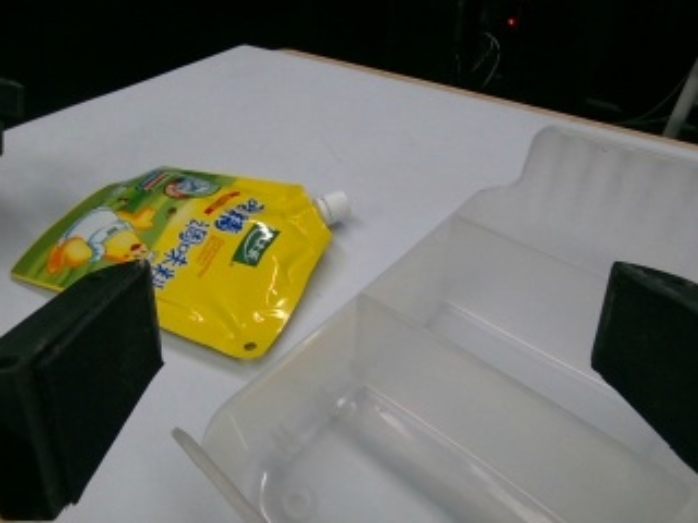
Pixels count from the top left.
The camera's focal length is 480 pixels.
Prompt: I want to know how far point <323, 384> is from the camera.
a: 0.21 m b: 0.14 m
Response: a: 0.21 m

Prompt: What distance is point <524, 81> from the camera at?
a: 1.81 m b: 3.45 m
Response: a: 1.81 m

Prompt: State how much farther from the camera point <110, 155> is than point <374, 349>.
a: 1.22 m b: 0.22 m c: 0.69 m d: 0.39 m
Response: b: 0.22 m

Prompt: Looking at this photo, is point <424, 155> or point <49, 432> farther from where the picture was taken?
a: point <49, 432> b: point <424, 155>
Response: b: point <424, 155>

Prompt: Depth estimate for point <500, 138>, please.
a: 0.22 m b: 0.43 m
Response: b: 0.43 m

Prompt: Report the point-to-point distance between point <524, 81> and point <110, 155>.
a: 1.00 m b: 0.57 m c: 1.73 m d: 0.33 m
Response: c: 1.73 m

